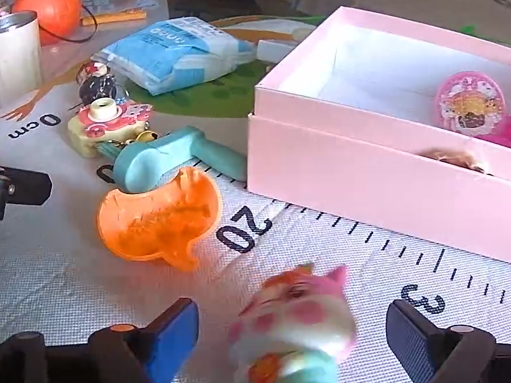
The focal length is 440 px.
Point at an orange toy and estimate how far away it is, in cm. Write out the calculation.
Pixel: (160, 224)
Endpoints: (101, 201), (216, 224)
Size in pixels = sqrt((216 - 101)^2 + (224 - 201)^2) = 117 px
Physical size: about 5.8 cm
Depth = focal length * physical size / size in pixels = 440 * 5.8 / 117 = 21.8 cm
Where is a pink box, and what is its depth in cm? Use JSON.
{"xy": [341, 132], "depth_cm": 21.0}
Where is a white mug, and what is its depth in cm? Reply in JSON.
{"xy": [9, 38], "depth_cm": 44.9}
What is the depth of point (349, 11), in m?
0.348
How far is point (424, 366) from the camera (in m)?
0.098
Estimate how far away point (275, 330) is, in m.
0.125
